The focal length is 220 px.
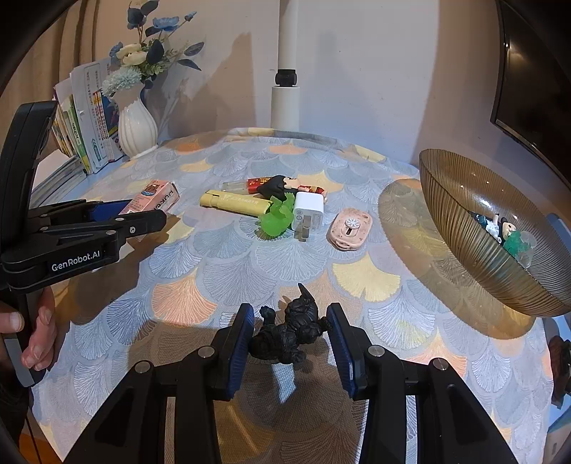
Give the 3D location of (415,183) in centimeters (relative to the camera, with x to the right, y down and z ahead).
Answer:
(18.7, -10.0, 27.3)

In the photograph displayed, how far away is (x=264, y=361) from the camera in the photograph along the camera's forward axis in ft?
0.390

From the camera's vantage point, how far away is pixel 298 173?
267 millimetres

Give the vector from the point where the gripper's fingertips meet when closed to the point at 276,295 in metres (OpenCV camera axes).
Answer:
(-0.009, -0.006, 0.023)

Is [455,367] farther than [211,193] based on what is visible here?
No

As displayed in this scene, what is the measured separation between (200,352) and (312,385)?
0.070m

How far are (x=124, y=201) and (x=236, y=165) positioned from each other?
158mm

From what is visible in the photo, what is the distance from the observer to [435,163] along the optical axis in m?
0.221

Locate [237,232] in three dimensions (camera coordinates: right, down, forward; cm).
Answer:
(-4.5, -1.7, 19.5)

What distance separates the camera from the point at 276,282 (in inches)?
6.28

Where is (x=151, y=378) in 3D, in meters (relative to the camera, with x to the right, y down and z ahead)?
(-0.048, 0.044, 0.057)

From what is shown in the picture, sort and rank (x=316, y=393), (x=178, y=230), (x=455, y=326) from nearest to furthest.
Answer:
1. (x=316, y=393)
2. (x=455, y=326)
3. (x=178, y=230)

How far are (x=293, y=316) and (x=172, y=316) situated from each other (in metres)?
0.088

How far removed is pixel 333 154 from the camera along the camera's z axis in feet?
0.993

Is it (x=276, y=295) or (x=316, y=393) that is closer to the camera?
(x=316, y=393)

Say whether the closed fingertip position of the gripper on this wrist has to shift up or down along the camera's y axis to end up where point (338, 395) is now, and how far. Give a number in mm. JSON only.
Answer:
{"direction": "down", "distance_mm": 45}

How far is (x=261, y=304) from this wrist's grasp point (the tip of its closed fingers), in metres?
0.026

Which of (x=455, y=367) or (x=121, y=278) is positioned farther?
(x=121, y=278)

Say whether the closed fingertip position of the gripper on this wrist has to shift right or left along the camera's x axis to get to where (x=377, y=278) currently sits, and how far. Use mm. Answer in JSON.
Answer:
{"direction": "right", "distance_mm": 70}

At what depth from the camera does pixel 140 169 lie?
0.998ft

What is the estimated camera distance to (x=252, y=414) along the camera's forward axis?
0.096 meters

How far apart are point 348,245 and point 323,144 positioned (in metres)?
0.216

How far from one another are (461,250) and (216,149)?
36.6 cm

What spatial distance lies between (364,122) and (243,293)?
0.376 meters

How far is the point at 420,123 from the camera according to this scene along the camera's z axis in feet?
0.994

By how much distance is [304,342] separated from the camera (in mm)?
104

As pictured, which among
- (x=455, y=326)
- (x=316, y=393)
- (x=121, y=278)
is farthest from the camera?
(x=121, y=278)
